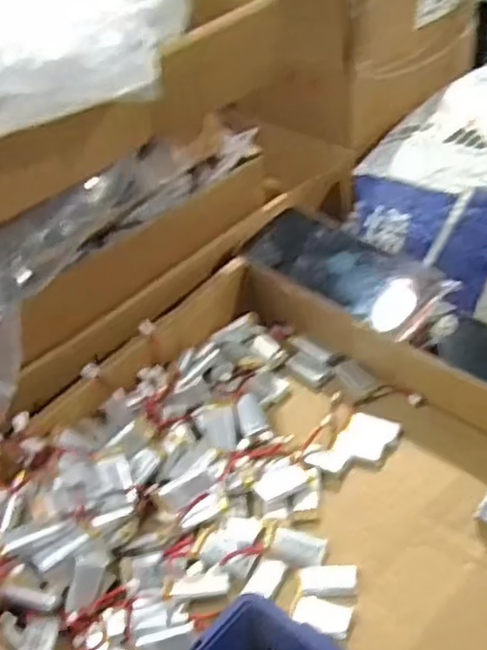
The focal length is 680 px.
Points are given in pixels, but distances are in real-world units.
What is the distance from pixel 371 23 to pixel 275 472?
97.3 centimetres

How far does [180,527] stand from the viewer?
1.485ft

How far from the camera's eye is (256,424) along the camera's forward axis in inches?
20.55

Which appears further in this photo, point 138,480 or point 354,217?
point 354,217

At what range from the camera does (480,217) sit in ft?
3.869

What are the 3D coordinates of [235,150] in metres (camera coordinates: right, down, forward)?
(-0.003, -0.137, 0.634)

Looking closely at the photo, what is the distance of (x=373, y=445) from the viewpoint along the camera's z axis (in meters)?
0.488

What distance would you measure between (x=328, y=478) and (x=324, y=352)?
0.125 meters

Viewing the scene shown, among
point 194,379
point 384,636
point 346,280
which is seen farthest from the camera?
point 346,280

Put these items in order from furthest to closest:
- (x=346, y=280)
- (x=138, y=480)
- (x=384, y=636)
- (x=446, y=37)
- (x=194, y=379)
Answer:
(x=446, y=37)
(x=346, y=280)
(x=194, y=379)
(x=138, y=480)
(x=384, y=636)

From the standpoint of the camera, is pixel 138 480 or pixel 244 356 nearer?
pixel 138 480

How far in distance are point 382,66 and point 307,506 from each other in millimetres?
1009

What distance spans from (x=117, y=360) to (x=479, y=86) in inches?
39.18

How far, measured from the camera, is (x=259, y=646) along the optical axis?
367mm

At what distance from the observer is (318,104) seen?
4.439 ft

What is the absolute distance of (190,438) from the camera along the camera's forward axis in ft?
1.690

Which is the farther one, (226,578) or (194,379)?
(194,379)

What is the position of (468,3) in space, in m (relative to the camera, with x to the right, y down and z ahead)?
(0.433, -0.580, 1.435)

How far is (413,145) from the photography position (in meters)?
1.273

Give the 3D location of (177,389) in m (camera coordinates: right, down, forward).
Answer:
(-0.049, 0.052, 0.527)

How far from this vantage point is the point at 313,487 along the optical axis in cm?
46.7

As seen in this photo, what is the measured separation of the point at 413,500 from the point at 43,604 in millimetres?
256

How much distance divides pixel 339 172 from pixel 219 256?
78.9 cm
